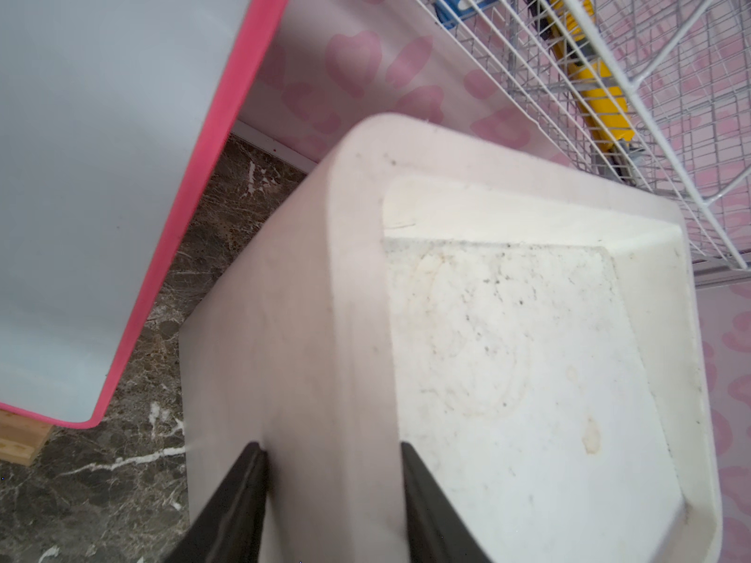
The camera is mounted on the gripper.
[request] how much do we translate the arm in the plane at right angles to the fingers to target the drawer at column 351, row 218
Report lengths in millimeters. Format: JSON Use signs: + is right and down.
[reply] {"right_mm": 5, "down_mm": -69}
[request] How far from the camera would you say the drawer at column 351, row 218 is, in millimeters? Format: JSON
[reply] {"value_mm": 67}
